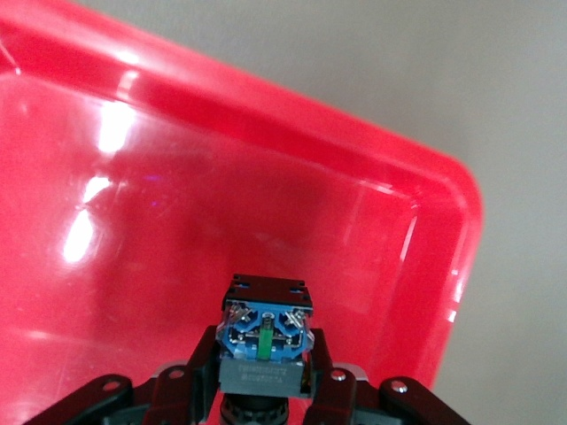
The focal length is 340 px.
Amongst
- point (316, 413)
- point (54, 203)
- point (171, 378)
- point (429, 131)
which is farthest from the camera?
point (429, 131)

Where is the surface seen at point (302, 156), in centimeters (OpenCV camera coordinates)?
(0.8, -3.1, 17.5)

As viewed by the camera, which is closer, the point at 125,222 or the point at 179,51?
the point at 179,51

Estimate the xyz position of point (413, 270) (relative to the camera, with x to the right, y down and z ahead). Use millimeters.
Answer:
(75, 32, 203)

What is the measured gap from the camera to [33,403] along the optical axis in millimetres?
153

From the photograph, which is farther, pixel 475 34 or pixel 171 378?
pixel 475 34

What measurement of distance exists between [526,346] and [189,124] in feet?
0.95

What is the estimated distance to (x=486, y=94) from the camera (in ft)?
0.70

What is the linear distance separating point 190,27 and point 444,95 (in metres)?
0.15

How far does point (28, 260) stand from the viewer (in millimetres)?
145

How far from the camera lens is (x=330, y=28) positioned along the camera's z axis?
0.578 ft

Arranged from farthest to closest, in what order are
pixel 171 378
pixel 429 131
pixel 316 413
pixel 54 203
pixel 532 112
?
pixel 532 112, pixel 429 131, pixel 54 203, pixel 171 378, pixel 316 413

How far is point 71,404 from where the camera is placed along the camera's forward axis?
9.8 centimetres

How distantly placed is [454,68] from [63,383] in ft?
0.87

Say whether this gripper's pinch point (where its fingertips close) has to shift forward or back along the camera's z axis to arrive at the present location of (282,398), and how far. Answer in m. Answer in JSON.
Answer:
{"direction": "back", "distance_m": 0.036}

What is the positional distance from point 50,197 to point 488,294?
0.27 m

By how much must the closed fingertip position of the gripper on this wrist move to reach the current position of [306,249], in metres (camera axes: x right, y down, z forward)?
(0.022, -0.044, 0.023)

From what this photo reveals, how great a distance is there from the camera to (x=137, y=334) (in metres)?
0.16

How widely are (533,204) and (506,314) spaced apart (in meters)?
0.08

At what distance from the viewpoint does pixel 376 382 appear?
0.675 ft

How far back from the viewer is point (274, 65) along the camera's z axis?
170mm

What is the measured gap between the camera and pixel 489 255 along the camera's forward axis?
0.23 meters

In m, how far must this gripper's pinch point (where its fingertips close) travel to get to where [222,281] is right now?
0.04

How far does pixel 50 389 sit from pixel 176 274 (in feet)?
0.24

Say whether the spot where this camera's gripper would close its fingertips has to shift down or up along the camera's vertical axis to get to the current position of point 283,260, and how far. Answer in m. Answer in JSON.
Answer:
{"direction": "up", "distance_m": 0.039}

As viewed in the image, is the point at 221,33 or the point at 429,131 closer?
the point at 221,33

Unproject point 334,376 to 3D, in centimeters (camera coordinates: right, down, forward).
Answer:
(1.6, 5.4, 11.4)
